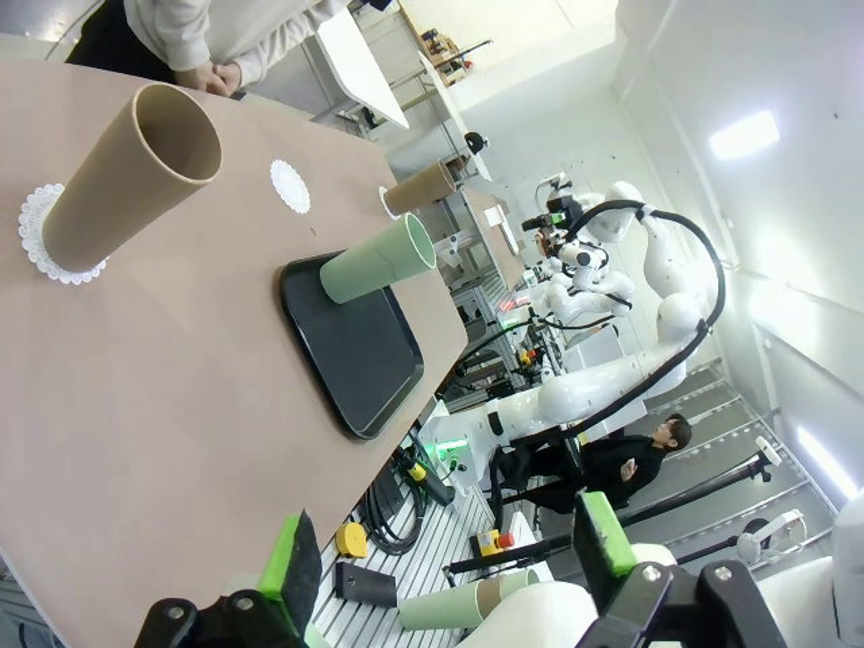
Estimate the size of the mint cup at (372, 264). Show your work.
True size ≈ 17.0 cm
Edges: (324, 289), (428, 237)
Size in the image = √((428 - 324)² + (289 - 237)²) = 116 px
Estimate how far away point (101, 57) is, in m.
0.605
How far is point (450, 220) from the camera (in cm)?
473.0
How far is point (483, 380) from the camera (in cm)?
298.4
